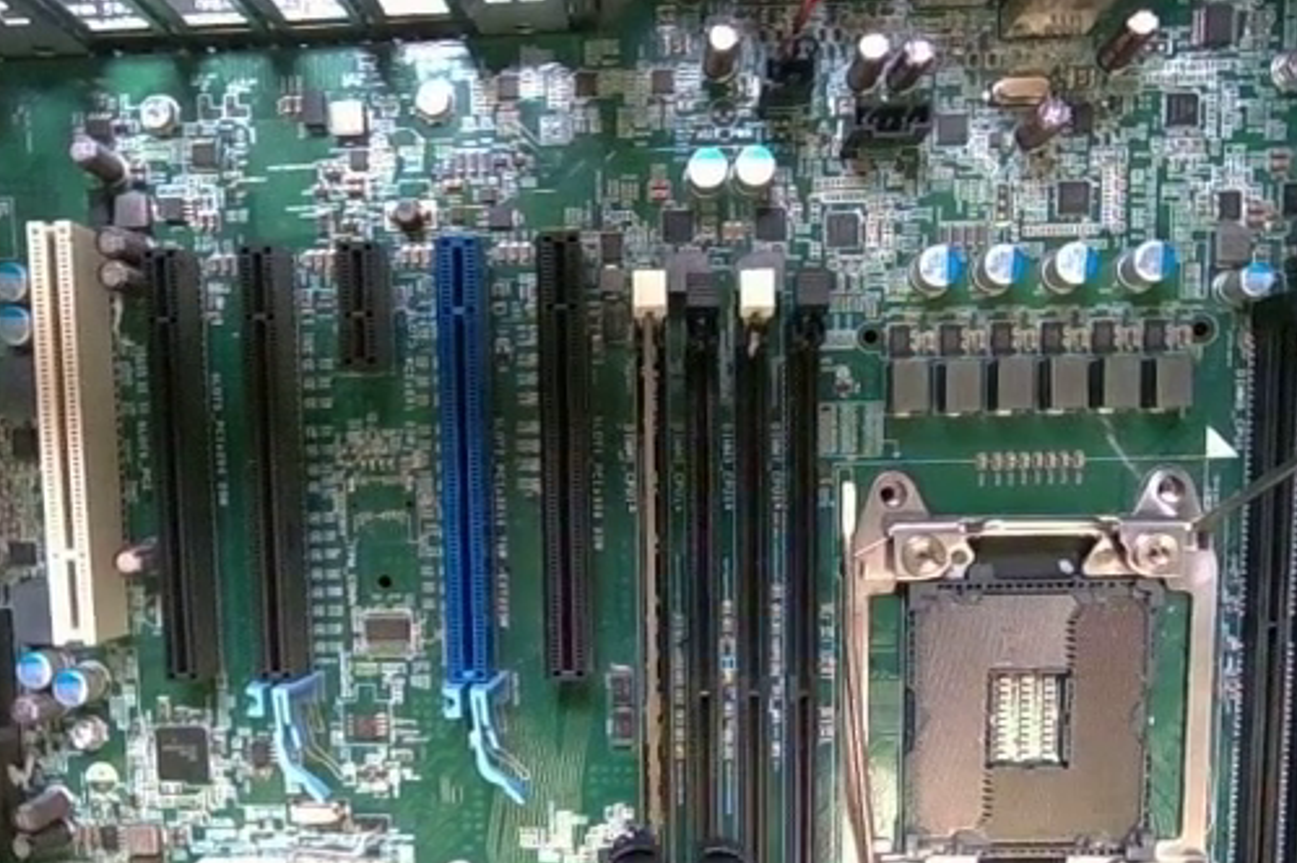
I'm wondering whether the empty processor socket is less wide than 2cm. no
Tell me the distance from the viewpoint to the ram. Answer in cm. 21.5
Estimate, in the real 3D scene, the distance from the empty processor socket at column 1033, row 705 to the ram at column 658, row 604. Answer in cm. 8.1
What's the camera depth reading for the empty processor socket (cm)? 21.4
